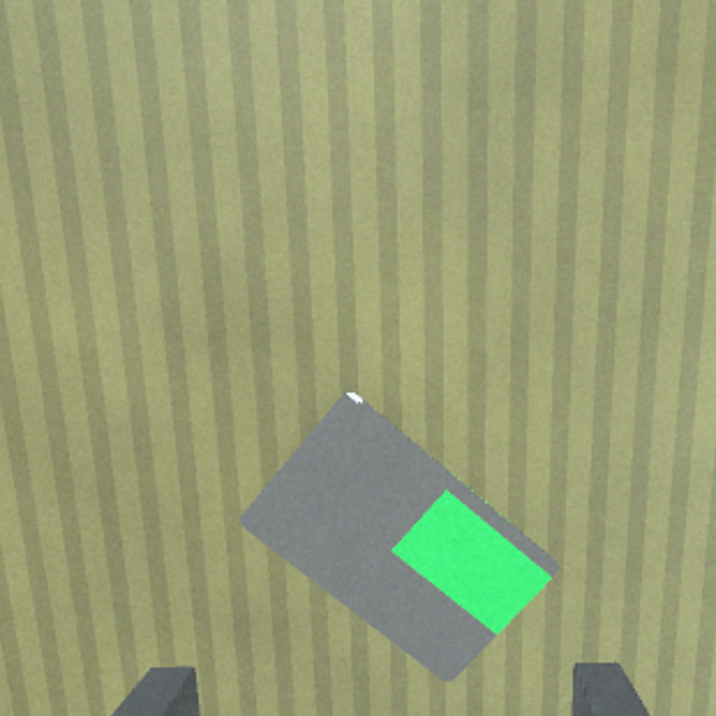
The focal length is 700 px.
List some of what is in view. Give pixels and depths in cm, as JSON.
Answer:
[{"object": "card", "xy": [398, 539], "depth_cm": 20.7}]

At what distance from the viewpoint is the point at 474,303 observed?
200mm

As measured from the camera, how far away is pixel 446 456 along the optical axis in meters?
0.205

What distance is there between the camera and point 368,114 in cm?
19.8

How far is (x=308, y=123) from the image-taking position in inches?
7.86

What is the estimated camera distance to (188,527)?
0.700 feet

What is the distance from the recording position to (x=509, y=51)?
194 mm

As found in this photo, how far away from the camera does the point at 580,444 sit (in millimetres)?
201

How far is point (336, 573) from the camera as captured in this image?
21.0 centimetres
